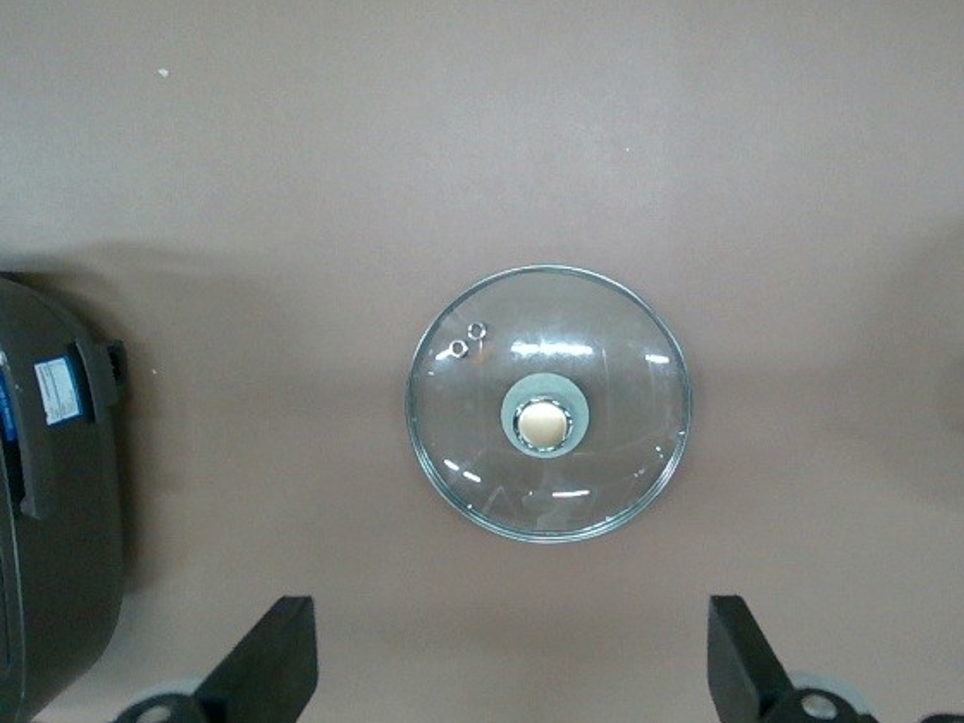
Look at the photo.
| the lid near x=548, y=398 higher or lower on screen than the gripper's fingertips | higher |
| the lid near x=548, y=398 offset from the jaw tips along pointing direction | 36.2 cm |
